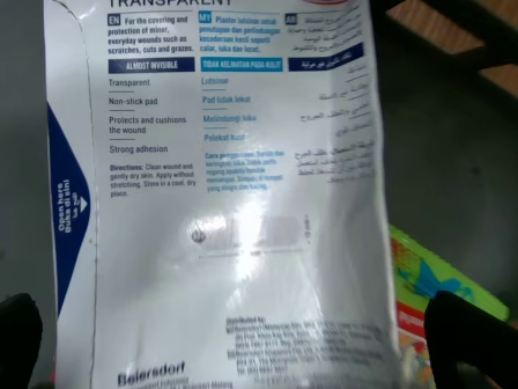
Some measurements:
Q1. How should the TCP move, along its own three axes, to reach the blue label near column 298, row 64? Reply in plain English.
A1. The gripper-frame move from the fingertips to the blue label near column 298, row 64 is 16 millimetres to the right, 58 millimetres up and 19 millimetres forward.

